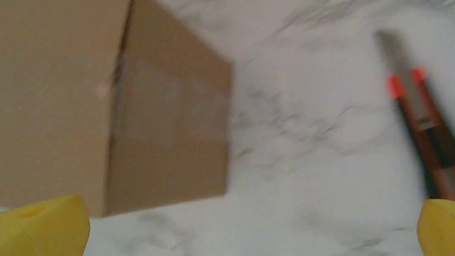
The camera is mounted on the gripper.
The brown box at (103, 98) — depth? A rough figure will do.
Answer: 0.18 m
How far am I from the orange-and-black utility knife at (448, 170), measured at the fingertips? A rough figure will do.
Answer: 0.22 m
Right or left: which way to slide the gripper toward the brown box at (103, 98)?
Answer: left
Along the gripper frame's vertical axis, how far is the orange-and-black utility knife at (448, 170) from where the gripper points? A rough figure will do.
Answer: 0.09 m down
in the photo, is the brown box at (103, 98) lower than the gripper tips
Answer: no
